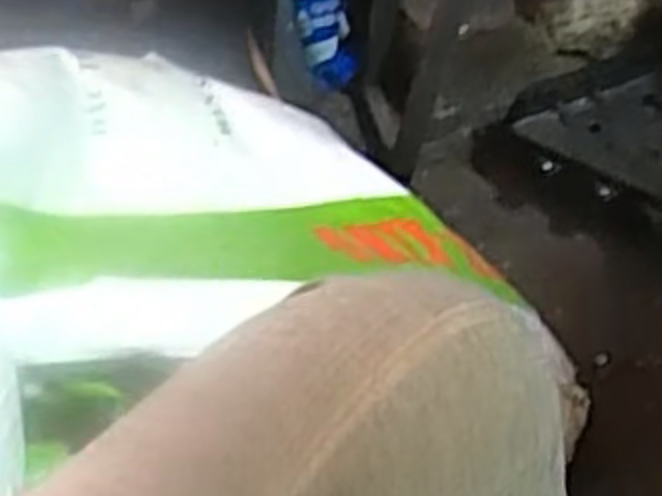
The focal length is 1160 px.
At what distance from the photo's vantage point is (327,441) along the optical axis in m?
0.324

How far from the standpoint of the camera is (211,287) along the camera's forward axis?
0.521 metres

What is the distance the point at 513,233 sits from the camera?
921 millimetres

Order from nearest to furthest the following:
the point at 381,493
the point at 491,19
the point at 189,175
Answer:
the point at 381,493 < the point at 189,175 < the point at 491,19

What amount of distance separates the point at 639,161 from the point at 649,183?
1.8 cm

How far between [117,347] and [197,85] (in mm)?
225

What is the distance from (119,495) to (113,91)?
0.329 meters

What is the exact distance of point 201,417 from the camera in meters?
0.338

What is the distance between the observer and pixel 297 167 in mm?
688

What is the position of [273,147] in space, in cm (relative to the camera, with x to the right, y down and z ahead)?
(-3.4, -6.0, 68.5)

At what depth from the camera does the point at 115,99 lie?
0.625 m

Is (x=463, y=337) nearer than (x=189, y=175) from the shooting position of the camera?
Yes

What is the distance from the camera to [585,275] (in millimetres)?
913

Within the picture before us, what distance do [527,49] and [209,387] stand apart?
2.023ft

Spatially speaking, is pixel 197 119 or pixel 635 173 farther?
pixel 635 173

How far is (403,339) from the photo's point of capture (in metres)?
0.339

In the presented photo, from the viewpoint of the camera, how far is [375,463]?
322 millimetres

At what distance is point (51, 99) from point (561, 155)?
42.7 centimetres

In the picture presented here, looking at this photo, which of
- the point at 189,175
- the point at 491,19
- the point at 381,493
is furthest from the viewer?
the point at 491,19

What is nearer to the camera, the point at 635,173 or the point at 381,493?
the point at 381,493

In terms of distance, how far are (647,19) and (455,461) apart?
66.7cm

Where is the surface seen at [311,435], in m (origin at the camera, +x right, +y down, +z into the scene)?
(-0.005, 0.051, 0.325)

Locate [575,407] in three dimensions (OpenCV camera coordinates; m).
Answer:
(0.166, 0.108, 0.791)
